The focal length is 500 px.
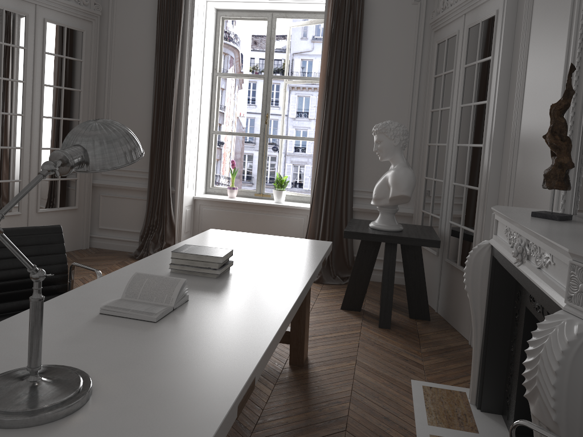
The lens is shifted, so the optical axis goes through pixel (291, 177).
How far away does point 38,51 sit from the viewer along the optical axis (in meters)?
5.18

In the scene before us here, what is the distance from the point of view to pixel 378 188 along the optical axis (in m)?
4.15

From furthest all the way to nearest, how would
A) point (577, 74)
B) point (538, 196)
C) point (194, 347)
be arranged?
point (538, 196) → point (577, 74) → point (194, 347)

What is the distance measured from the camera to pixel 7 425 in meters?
1.10

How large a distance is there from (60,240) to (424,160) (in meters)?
3.63

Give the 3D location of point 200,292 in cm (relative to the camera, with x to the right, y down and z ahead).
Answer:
(-39, 49, 216)

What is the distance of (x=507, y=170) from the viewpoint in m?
3.57

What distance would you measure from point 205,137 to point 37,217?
6.88 feet

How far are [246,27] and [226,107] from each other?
1.47m

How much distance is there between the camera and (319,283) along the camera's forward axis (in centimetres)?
518

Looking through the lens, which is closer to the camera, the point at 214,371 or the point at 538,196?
the point at 214,371

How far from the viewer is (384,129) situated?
13.7ft

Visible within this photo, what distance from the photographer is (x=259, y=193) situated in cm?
633

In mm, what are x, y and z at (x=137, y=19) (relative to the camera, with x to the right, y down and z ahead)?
(-1777, -1832, 5808)

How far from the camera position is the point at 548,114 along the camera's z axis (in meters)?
3.12

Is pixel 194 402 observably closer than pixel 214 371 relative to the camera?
Yes

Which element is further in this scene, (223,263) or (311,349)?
(311,349)

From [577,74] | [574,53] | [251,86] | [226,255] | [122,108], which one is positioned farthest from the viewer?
[251,86]

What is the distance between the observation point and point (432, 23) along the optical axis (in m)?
5.06

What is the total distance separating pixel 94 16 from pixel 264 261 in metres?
4.27

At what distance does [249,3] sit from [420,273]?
3.69 metres

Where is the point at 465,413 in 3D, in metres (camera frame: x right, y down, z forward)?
(0.96, 1.30, 2.77)

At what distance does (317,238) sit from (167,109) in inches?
87.9
